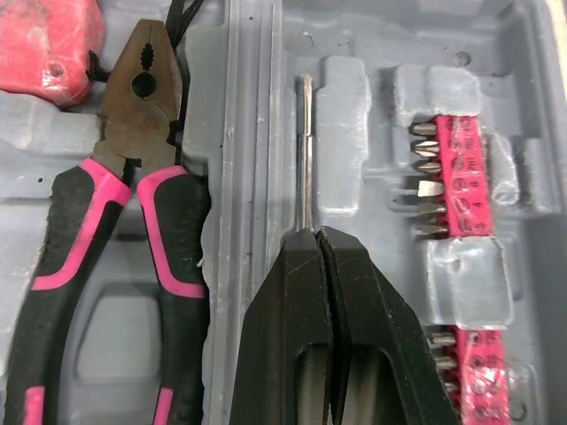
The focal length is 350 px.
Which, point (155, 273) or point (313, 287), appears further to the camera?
point (155, 273)

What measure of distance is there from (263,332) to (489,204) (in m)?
0.111

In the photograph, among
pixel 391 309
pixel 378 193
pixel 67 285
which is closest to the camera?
pixel 391 309

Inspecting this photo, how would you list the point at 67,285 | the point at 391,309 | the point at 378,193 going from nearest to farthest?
the point at 391,309
the point at 67,285
the point at 378,193

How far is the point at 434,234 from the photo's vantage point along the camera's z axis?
0.419ft

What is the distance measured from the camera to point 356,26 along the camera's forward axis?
150 millimetres

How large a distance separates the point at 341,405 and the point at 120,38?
14.6cm

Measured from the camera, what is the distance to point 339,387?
6.2 cm

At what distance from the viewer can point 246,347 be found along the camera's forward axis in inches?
2.36

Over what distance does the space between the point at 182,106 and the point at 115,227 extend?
49mm

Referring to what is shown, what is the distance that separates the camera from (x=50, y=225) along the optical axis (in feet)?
0.356

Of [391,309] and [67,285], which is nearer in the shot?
[391,309]

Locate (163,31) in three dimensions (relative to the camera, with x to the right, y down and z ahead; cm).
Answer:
(-4.6, -6.8, 12.8)

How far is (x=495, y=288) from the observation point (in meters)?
0.120

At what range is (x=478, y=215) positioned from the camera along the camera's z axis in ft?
0.413

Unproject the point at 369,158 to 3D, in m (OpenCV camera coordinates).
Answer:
(0.032, -0.021, 0.133)

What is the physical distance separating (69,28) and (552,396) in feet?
0.709

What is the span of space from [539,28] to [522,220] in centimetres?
8.4

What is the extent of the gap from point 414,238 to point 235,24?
0.106m

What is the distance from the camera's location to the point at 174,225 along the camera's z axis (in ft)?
0.362

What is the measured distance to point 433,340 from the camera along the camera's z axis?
0.117 m

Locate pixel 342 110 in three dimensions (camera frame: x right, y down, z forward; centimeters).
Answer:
(2.1, -3.9, 13.1)

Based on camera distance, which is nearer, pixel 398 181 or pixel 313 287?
pixel 313 287
